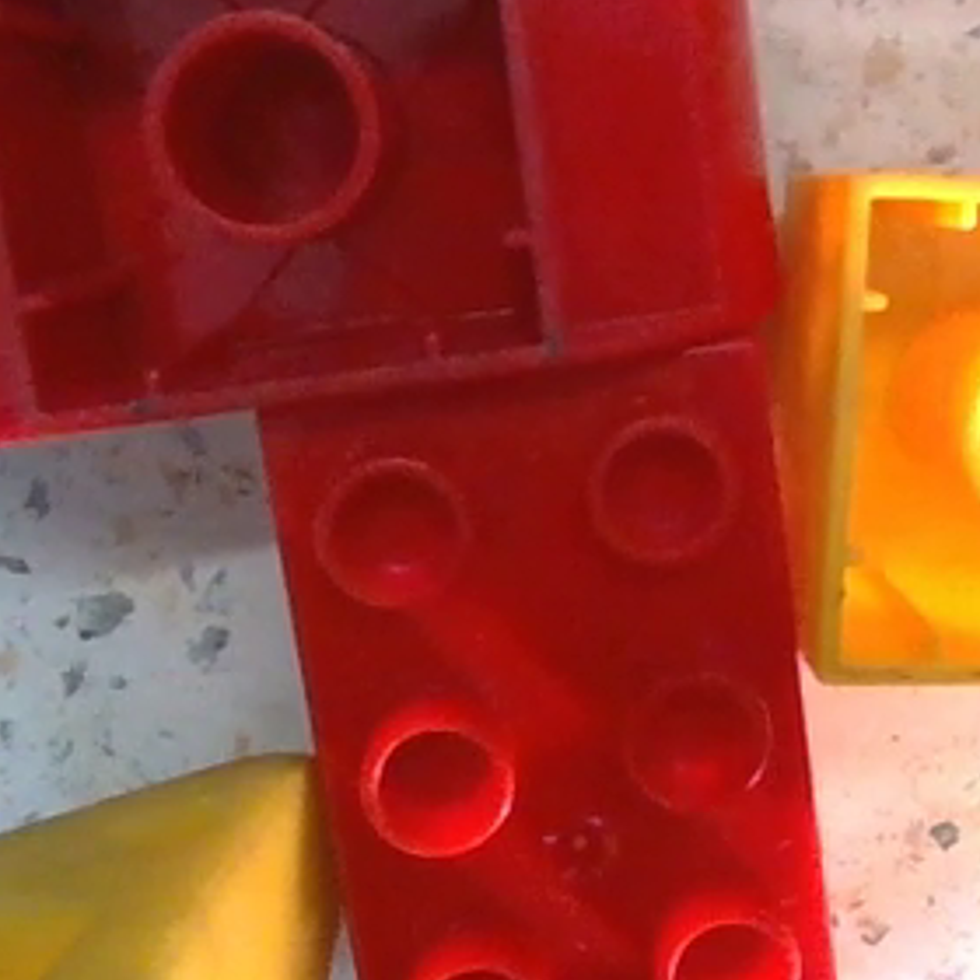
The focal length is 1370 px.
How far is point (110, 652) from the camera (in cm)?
10.2
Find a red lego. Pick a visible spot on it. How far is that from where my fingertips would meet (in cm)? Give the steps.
Where the fingertips would meet: at (672, 834), depth ~ 9.3 cm
Red lego: at (533, 561), depth ~ 8.3 cm
Ahead = object depth - fingertip depth = 8.3 - 9.3 = -1.0 cm
Right of the fingertips ~ -0.9 cm
Down from the fingertips ~ -2.0 cm
Total distance = sqrt(ahead**2 + right**2 + down**2) = sqrt((-1.0)**2 + (-0.9)**2 + (-2.0)**2) = 2.4 cm
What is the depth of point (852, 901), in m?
0.112
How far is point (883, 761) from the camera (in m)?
0.110
